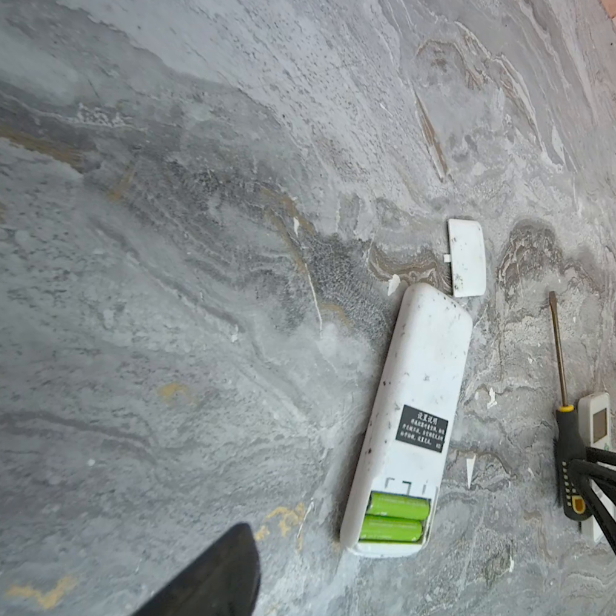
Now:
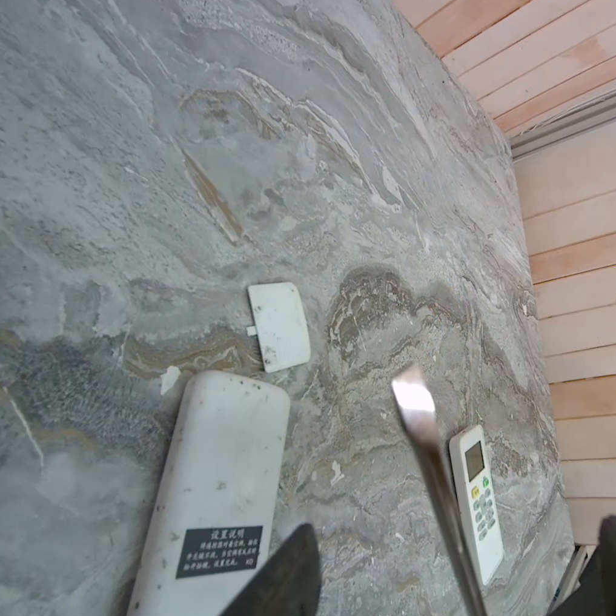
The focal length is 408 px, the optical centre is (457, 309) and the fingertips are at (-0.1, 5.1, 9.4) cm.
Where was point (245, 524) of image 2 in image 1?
[438, 415]
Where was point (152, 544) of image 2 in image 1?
[380, 409]
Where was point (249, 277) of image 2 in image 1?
[449, 211]
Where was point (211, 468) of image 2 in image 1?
[422, 362]
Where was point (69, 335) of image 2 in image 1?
[341, 233]
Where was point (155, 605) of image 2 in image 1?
[382, 454]
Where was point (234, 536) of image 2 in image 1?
[431, 422]
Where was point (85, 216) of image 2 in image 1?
[355, 140]
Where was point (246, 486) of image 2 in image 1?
[441, 384]
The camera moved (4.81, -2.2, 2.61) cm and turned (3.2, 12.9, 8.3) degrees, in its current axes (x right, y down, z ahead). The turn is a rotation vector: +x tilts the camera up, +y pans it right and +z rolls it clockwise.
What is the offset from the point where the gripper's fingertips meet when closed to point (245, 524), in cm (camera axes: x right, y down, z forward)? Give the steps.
Same point in image 1: (438, 415)
Lens distortion: small
Corrected for the turn = (438, 415) rotated by (-3.2, -12.9, -8.3) degrees = (361, 452)
Disparity in x = 361 - 245 = 116 px
Pixels from centre = 361 - 457 = -96 px
Depth = (focal length * move right - pixels from centre * move ahead) / disparity = (408 * 4.81 - (-96) * 2.61) / 116 = (1962.48 - (-250.56)) / 116 = 2213.04 / 116 = 19.1 cm
Right of the camera: about -9.9 cm
Down from the camera: about 9.4 cm
Offset = (right, down, depth) - fingertips = (-9.9, 9.4, 19.1) - (-0.1, 5.1, 9.4) = (-9.8, 4.3, 9.7) cm
Between the fingers? no
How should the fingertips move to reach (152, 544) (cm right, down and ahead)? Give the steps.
Same point in image 1: (380, 409)
Lens distortion: small
Corrected for the turn = (380, 409) rotated by (-3.2, -12.9, -8.3) degrees = (296, 459)
Disparity in x = 296 - 152 = 144 px
Pixels from centre = 296 - 457 = -161 px
Depth = (focal length * move right - pixels from centre * move ahead) / disparity = (408 * 4.81 - (-161) * 2.61) / 144 = (1962.48 - (-420.21)) / 144 = 2382.69 / 144 = 16.5 cm
Right of the camera: about -12.4 cm
Down from the camera: about 8.9 cm
Offset = (right, down, depth) - fingertips = (-12.4, 8.9, 16.5) - (-0.1, 5.1, 9.4) = (-12.3, 3.8, 7.1) cm
Between the fingers? no
